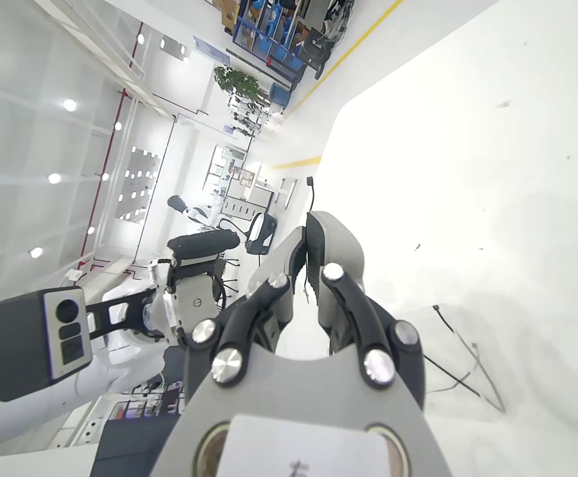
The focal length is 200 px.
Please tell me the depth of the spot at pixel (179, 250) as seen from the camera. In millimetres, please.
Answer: 189 millimetres
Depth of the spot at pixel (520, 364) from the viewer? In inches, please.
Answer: 7.1 inches
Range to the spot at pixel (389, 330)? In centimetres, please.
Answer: 7.0 centimetres
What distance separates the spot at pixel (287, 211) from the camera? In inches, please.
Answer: 116.9 inches
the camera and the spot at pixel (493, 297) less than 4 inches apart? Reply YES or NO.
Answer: NO
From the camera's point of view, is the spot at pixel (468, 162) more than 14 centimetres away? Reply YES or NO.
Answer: YES
